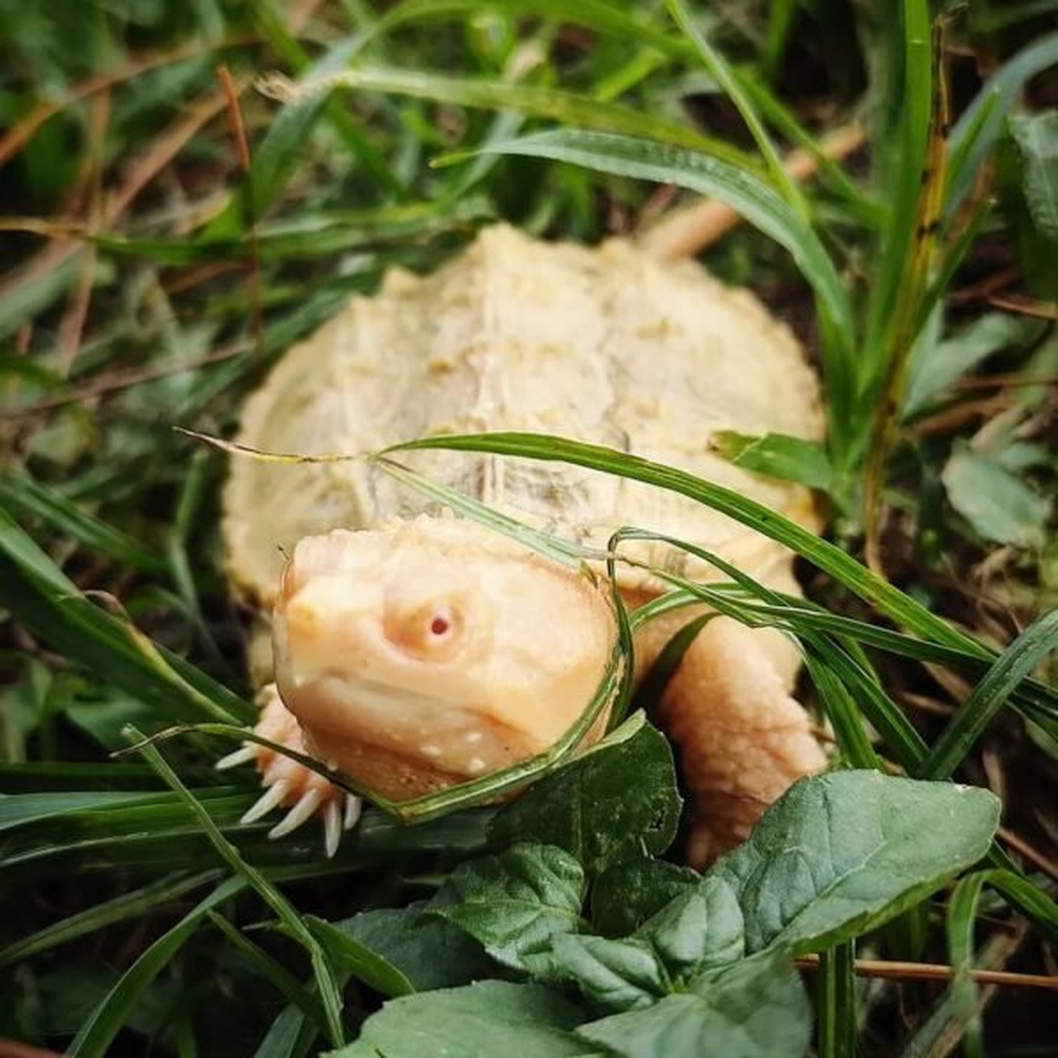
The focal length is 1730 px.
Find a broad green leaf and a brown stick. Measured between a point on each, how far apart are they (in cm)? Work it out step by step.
Broad green leaf: pixel (700, 182), depth ≈ 22.4 cm
Brown stick: pixel (722, 217), depth ≈ 28.9 cm
Gap across the image ≈ 1.2 cm
Depth gap = 28.9 - 22.4 = 6.5 cm
Total distance = √(gap across the image² + depth gap²) = √(1.2² + 6.5²) = 6.6 cm
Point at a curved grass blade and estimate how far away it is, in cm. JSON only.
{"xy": [725, 506], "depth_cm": 19.6}
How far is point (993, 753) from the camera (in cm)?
21.7
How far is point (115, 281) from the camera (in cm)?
29.7
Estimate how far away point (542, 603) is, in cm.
19.1
